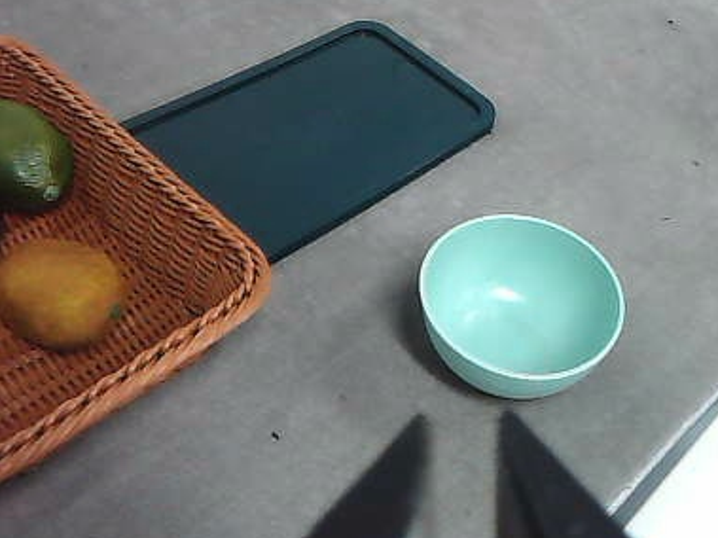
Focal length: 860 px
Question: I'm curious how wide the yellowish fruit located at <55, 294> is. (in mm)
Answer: 66 millimetres.

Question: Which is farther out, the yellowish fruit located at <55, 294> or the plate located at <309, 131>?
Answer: The plate.

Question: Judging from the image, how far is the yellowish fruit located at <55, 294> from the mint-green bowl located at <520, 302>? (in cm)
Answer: 26.6 centimetres.

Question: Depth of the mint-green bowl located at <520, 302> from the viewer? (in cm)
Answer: 54.7 centimetres.

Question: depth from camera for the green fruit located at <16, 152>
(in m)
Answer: 0.500 metres.

